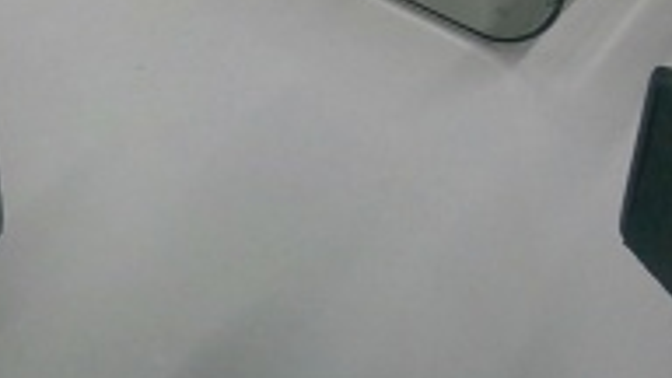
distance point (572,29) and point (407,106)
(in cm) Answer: About 5.2 cm apart.
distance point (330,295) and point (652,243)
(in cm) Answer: About 6.3 cm apart.
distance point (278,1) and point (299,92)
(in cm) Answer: About 3.3 cm apart.
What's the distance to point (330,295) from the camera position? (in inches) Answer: 5.4 in, roughly.
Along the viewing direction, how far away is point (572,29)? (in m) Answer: Maybe 0.191 m.
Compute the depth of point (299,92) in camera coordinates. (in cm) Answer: About 17.0 cm from the camera.
